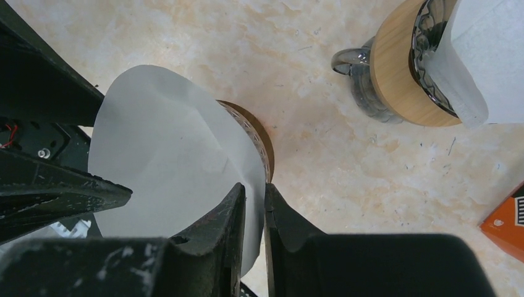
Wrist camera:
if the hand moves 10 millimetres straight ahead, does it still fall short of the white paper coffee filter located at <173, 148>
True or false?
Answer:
true
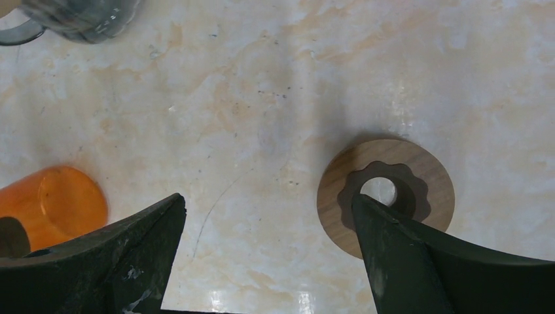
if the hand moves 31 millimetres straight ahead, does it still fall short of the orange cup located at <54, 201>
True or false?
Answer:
true
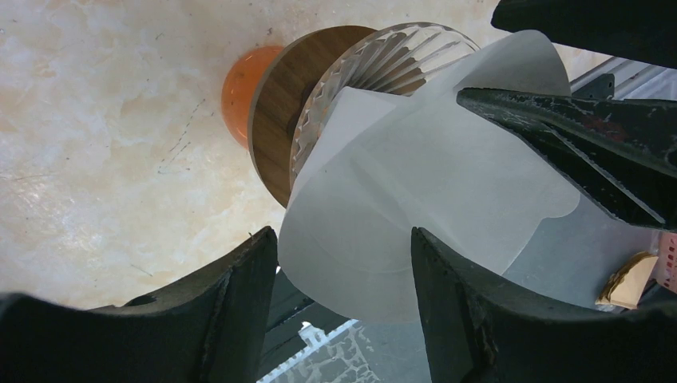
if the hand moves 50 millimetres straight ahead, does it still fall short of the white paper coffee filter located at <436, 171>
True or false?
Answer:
false
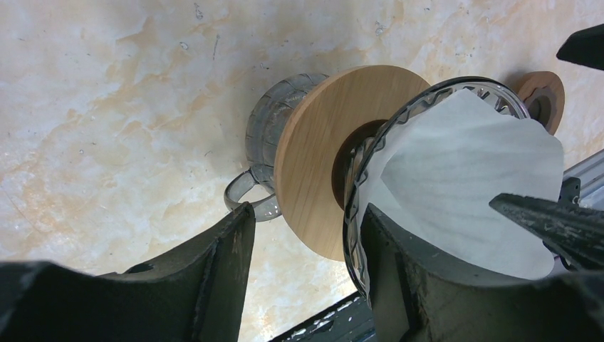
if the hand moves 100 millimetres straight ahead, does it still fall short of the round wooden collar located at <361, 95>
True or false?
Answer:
false
